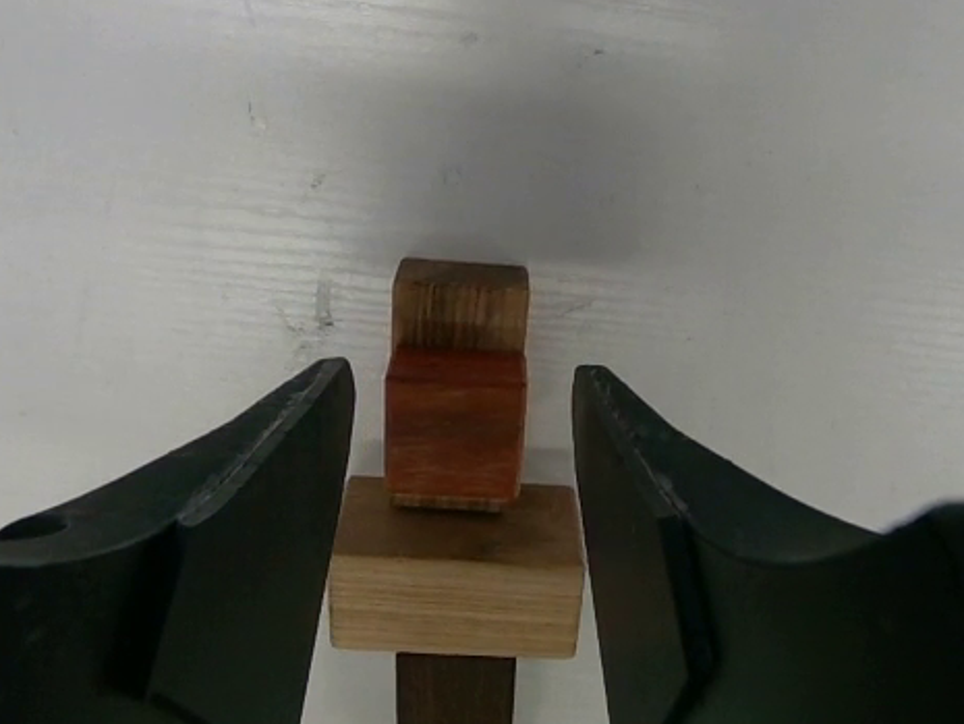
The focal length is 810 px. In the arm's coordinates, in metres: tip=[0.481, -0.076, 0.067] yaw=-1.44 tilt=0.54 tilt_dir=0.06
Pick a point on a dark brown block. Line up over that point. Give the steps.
Dark brown block: pixel (455, 716)
Where the gripper would land: (461, 322)
Gap right in the image ≈ -0.003 m
Gap up in the image ≈ -0.105 m
Image right, in the arm's axes = (cos(yaw), sin(yaw)) = (cos(-1.44), sin(-1.44)) = (0.130, -0.991)
Image up, in the arm's axes = (-sin(yaw), cos(yaw)) = (0.991, 0.130)
Move = gap right × image right + gap up × image up = -0.003 × (0.130, -0.991) + (-0.105) × (0.991, 0.130) = (-0.104, -0.011) m
New position = tip + move = (0.481, -0.076) + (-0.104, -0.011) = (0.377, -0.087) m
Distance to move = √((-0.104)² + (-0.011)²) = 0.105 m
Already lined up (within 0.02 m)? 0.105 ≥ 0.02, so no
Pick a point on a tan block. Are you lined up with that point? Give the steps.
Tan block: pixel (461, 573)
Where the gripper would land: (461, 322)
Gap right in the image ≈ -0.001 m
Gap up in the image ≈ -0.058 m
Image right, in the arm's axes = (cos(yaw), sin(yaw)) = (cos(-1.44), sin(-1.44)) = (0.130, -0.991)
Image up, in the arm's axes = (-sin(yaw), cos(yaw)) = (0.991, 0.130)
Move = gap right × image right + gap up × image up = -0.001 × (0.130, -0.991) + (-0.058) × (0.991, 0.130) = (-0.058, -0.007) m
New position = tip + move = (0.481, -0.076) + (-0.058, -0.007) = (0.423, -0.083) m
Distance to move = √((-0.058)² + (-0.007)²) = 0.058 m
Lined up (within 0.02 m)? 0.058 ≥ 0.02, so no
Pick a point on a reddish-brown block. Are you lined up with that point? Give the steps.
Reddish-brown block: pixel (455, 426)
Where the gripper would land: (461, 322)
Gap right in the image ≈ -0.001 m
Gap up in the image ≈ -0.019 m
Image right, in the arm's axes = (cos(yaw), sin(yaw)) = (cos(-1.44), sin(-1.44)) = (0.130, -0.991)
Image up, in the arm's axes = (-sin(yaw), cos(yaw)) = (0.991, 0.130)
Move = gap right × image right + gap up × image up = -0.001 × (0.130, -0.991) + (-0.019) × (0.991, 0.130) = (-0.019, -0.001) m
New position = tip + move = (0.481, -0.076) + (-0.019, -0.001) = (0.462, -0.077) m
Distance to move = √((-0.019)² + (-0.001)²) = 0.019 m
Lined up (within 0.02 m)? 0.019 < 0.02, so yes
